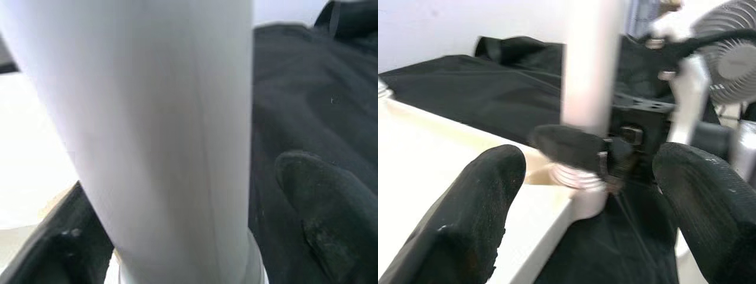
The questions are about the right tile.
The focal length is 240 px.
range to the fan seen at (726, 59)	15.6 in.
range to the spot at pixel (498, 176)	3.0 in.
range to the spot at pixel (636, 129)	6.2 in.
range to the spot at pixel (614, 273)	7.0 in.
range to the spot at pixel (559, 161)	6.5 in.
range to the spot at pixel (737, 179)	2.6 in.
